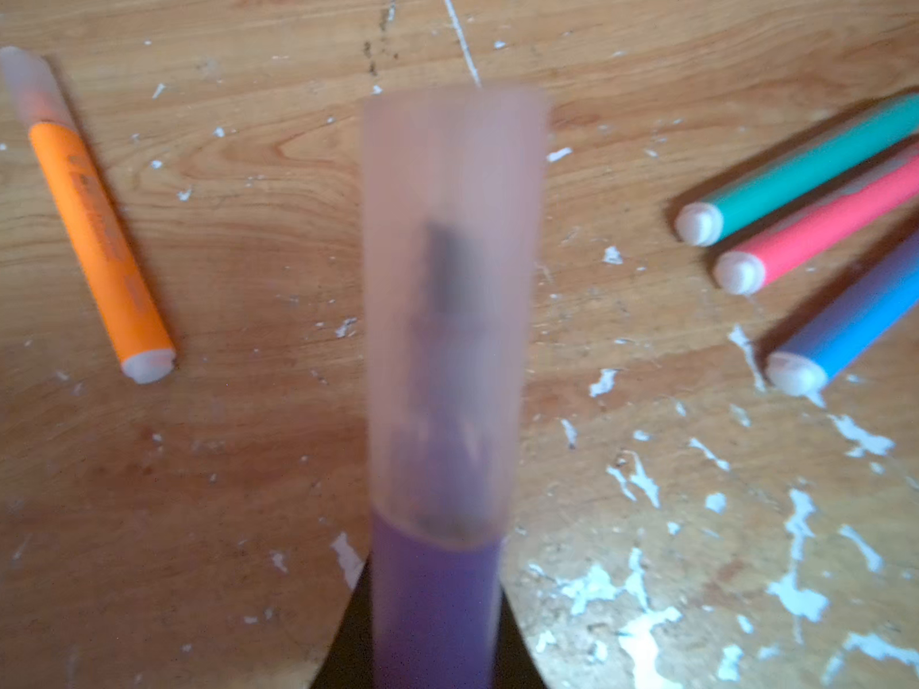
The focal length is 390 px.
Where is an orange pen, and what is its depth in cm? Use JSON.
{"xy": [139, 340], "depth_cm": 12.8}
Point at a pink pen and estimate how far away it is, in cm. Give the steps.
Position in the image: (875, 188)
Opposite edges: (831, 194), (853, 232)
Apparent size = sqrt((853 - 831)^2 + (232 - 194)^2) = 44 px
Actual size: about 1.5 cm
Distance from the camera = focal length * actual size / apparent size = 390 * 1.5 / 44 = 13.3 cm
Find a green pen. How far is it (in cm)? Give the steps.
Position in the image: (756, 194)
Opposite edges: (809, 142), (828, 179)
Apparent size = sqrt((828 - 809)^2 + (179 - 142)^2) = 42 px
Actual size: about 1.5 cm
Distance from the camera = focal length * actual size / apparent size = 390 * 1.5 / 42 = 13.9 cm
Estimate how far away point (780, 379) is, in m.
0.131
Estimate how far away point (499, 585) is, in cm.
7.9
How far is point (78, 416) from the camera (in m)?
0.135
